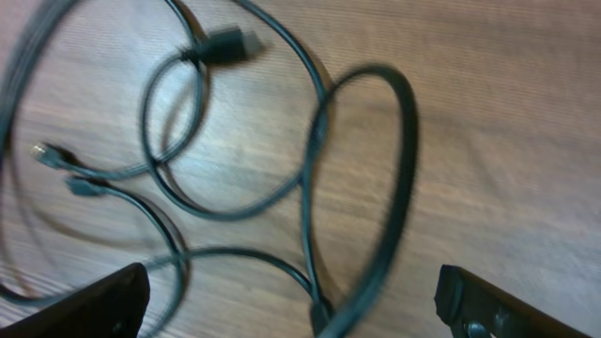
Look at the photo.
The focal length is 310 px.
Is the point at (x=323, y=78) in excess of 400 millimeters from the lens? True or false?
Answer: false
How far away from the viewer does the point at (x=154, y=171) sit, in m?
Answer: around 0.214 meters
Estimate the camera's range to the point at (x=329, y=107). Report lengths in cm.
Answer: around 19.8 centimeters
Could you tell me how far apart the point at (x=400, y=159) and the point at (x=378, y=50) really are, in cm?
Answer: around 7.1 centimeters
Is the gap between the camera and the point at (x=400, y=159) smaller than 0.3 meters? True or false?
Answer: true
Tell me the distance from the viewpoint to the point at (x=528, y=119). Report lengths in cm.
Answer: around 17.7 centimeters
